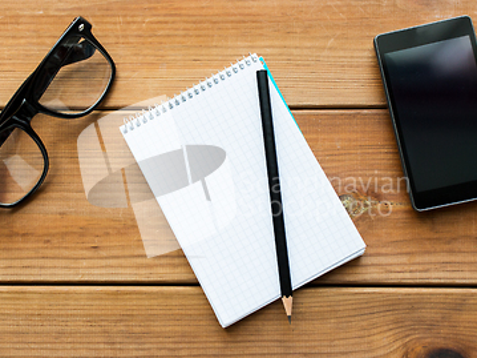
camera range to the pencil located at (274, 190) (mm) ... 315
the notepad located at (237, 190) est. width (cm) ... 10.7
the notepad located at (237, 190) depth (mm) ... 320
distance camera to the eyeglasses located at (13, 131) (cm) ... 32.8
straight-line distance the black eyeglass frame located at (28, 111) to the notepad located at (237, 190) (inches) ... 6.0
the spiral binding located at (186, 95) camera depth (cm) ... 32.6
